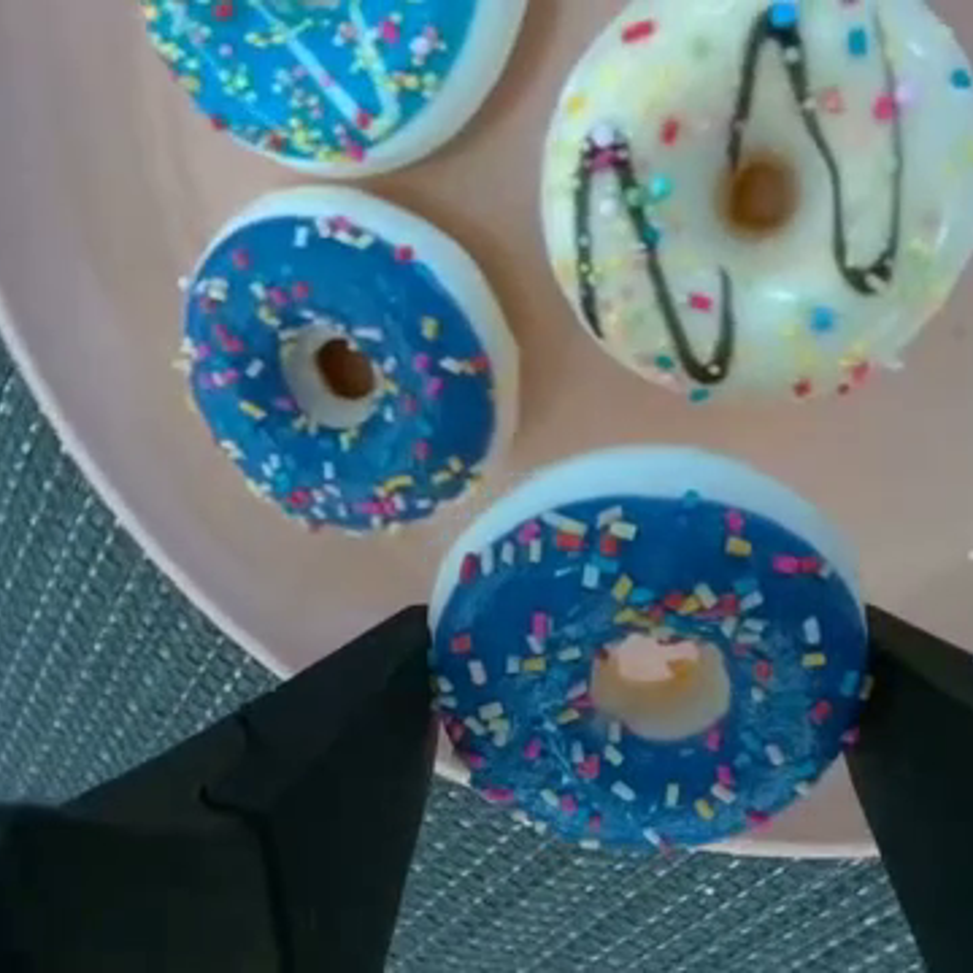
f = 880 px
Viewing this image upside down (turned, not mirrored), which side of the blue sprinkled donut at pixel [344, 82] is the blue-iced donut at pixel [655, 555] on, left or right? Left.
If a vertical line is drawn on the image halfway between the blue sprinkled donut at pixel [344, 82] and the blue-iced donut at pixel [655, 555], is the blue sprinkled donut at pixel [344, 82] to its left or right? Left.
